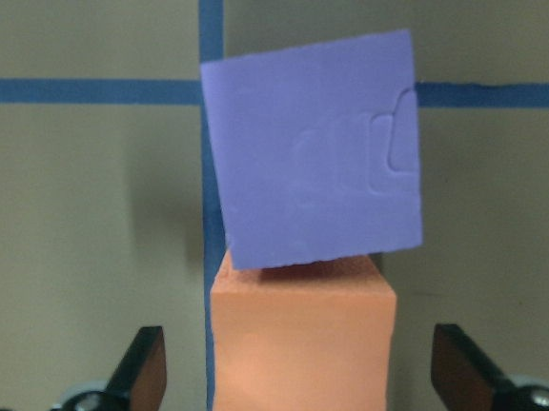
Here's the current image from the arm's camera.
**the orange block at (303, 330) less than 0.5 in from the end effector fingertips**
nope

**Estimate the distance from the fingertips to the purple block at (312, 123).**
approx. 7.6 cm

